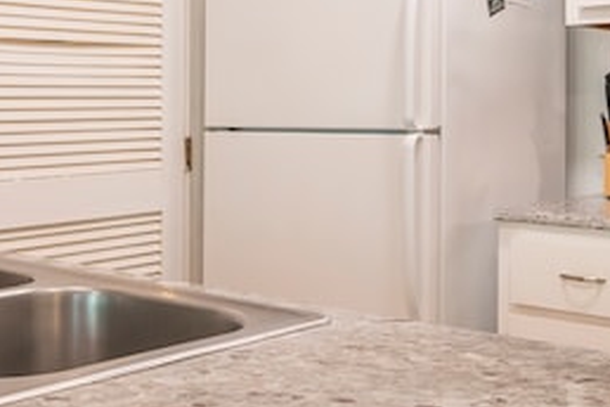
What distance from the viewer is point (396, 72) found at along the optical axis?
2.43m

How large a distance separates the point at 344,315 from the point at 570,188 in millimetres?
2007

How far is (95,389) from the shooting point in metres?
0.83

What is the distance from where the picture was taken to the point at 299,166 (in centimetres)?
263

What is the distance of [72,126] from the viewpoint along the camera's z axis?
2564 mm

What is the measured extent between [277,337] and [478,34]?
1.68 m

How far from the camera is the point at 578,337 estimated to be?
2415 millimetres

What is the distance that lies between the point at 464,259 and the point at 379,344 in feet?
5.10

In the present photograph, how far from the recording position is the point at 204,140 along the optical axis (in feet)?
9.45

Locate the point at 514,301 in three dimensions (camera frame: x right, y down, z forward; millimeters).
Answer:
(502, 232, 2488)

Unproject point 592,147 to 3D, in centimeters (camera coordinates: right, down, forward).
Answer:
(83, -17, 297)

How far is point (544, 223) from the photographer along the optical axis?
243 cm

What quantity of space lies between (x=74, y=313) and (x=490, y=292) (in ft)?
5.10

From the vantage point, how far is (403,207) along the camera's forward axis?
2.43 metres

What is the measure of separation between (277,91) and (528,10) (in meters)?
0.73

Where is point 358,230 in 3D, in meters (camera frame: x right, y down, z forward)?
(0.13, 0.06, 2.52)

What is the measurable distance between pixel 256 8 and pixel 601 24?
0.91 metres

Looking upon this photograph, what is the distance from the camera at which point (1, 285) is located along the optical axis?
1.46 metres
